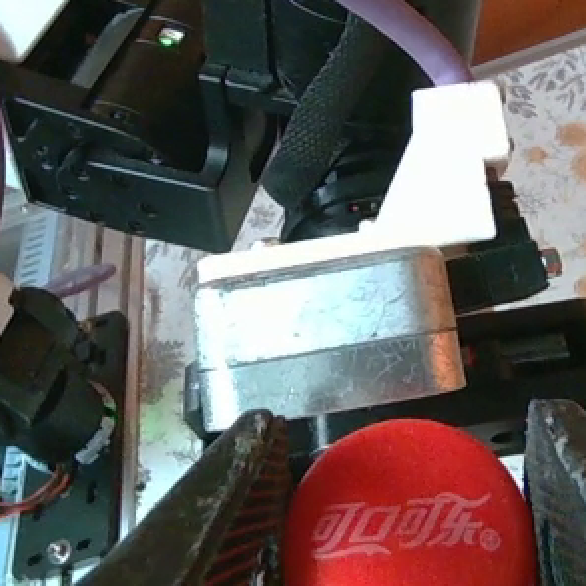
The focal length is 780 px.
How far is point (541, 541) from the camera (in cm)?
8.5
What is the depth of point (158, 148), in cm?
22.9
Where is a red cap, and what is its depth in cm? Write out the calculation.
Location: (405, 531)
Opposite edges: (284, 536), (533, 536)
Size in pixels = 533 - 284 = 249 px
True size ≈ 2.7 cm
Depth = focal length × true size / size in pixels = 780 × 2.7 / 249 = 8.5 cm
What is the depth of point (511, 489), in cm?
8.7
